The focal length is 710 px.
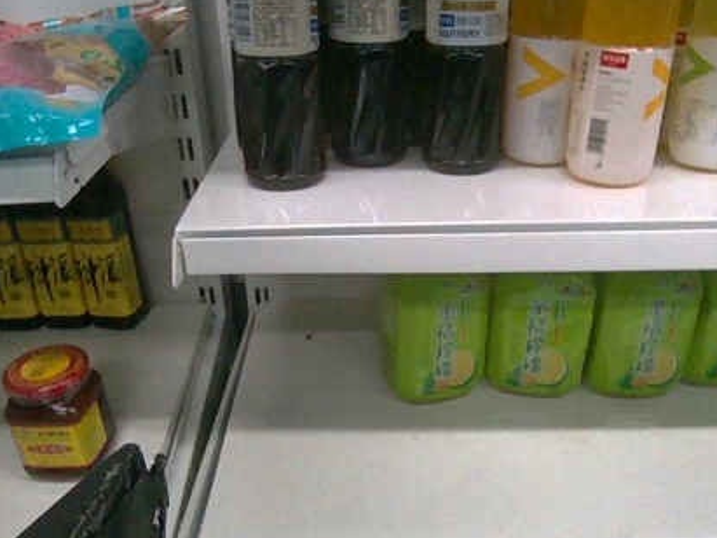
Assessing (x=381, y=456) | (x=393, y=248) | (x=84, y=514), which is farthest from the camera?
(x=381, y=456)

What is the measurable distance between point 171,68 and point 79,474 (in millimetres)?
439

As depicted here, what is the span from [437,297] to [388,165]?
14.1cm

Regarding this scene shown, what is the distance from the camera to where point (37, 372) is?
0.609m

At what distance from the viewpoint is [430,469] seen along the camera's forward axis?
2.116 ft

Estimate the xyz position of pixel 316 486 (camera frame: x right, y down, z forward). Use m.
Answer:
(-0.039, 0.198, 0.634)

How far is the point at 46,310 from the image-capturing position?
0.858 m

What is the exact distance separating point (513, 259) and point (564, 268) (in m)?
0.037

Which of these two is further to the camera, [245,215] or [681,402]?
[681,402]

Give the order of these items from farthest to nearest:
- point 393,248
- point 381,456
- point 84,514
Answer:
point 381,456
point 393,248
point 84,514

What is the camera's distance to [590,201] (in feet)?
1.704

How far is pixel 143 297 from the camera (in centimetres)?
88.6

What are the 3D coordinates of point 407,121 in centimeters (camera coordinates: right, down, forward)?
(4.0, -12.3, 59.3)

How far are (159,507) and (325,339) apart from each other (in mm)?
724

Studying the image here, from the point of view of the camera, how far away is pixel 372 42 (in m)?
0.550

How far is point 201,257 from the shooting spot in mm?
497

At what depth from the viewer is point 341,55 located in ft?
1.835

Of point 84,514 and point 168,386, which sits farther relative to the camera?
point 168,386

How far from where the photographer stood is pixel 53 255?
32.27 inches

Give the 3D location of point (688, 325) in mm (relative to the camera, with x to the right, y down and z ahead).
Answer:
(325, 56, 685)

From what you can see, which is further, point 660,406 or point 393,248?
point 660,406

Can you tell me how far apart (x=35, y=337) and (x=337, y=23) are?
55.1 cm

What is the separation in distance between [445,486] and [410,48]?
1.247 feet
